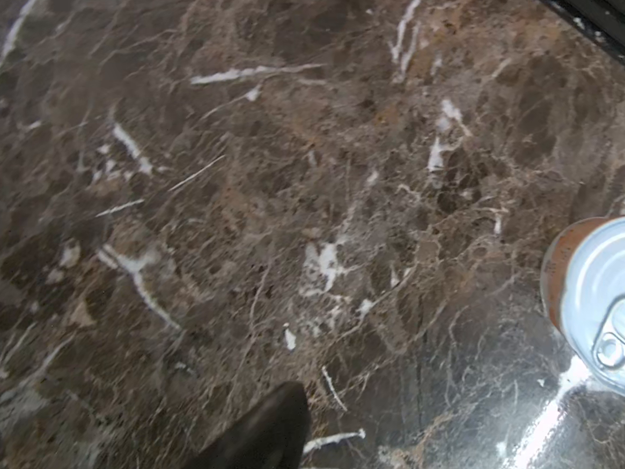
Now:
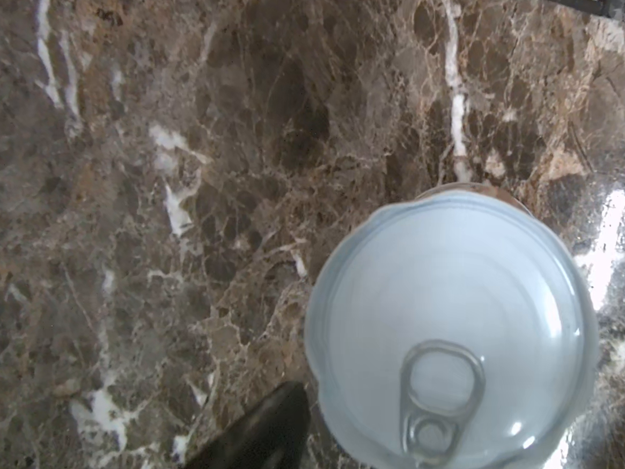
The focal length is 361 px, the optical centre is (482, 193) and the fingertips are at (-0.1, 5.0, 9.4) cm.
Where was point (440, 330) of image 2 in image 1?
out of view
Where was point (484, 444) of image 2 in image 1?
out of view
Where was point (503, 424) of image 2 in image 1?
out of view
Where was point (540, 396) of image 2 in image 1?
out of view
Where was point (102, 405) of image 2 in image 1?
[327, 255]
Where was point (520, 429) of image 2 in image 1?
out of view
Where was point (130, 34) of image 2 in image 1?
[457, 41]
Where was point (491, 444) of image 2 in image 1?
out of view
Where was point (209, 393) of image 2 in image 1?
[401, 280]
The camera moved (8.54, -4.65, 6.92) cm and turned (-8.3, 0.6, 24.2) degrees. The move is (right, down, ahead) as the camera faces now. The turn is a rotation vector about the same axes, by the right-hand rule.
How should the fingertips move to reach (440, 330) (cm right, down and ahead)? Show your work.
Match in image 1: out of view, so can't triangulate
Estimated depth ≈ 9.3 cm
Right of the camera ≈ -1.1 cm
Down from the camera ≈ 3.3 cm
From the fingertips = (right, down, depth) - fingertips = (-1.1, 3.3, 9.3) - (-0.1, 5.0, 9.4) = (-1.0, -1.7, -0.1) cm
Is that point where the fingertips would close? maybe
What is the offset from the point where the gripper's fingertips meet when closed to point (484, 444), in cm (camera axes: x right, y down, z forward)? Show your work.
Match in image 1: out of view, so can't triangulate
Estimated depth ≈ 9.5 cm
Right of the camera ≈ 0.1 cm
Down from the camera ≈ 6.2 cm
From the fingertips = (right, down, depth) - fingertips = (0.1, 6.2, 9.5) - (-0.1, 5.0, 9.4) = (0.2, 1.2, 0.1) cm
Is that point where the fingertips would close? maybe
